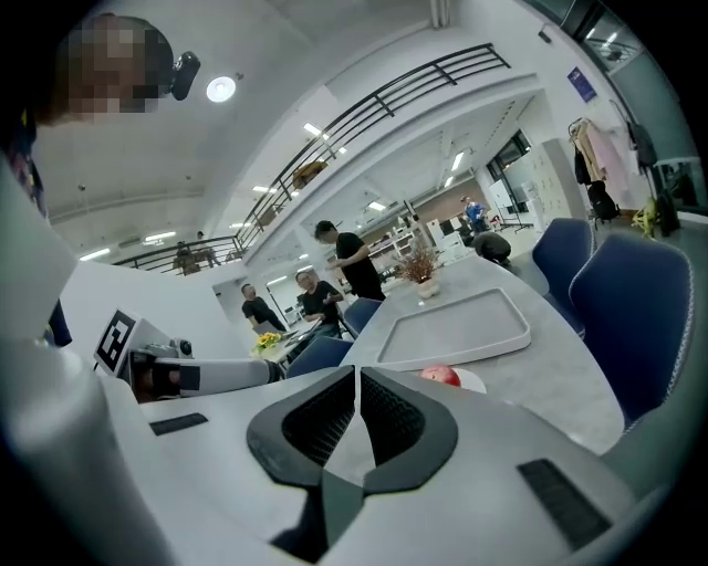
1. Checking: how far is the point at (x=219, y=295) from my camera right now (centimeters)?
Somewhere near 372.8 cm.
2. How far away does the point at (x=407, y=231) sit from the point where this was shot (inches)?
The depth is 97.9 in.
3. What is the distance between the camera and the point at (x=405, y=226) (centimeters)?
That's 262.0 cm.
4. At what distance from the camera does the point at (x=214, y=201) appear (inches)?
The depth is 145.2 in.
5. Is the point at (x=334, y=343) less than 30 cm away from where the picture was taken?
No
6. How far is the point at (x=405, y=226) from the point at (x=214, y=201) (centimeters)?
The distance is about 525.4 cm.
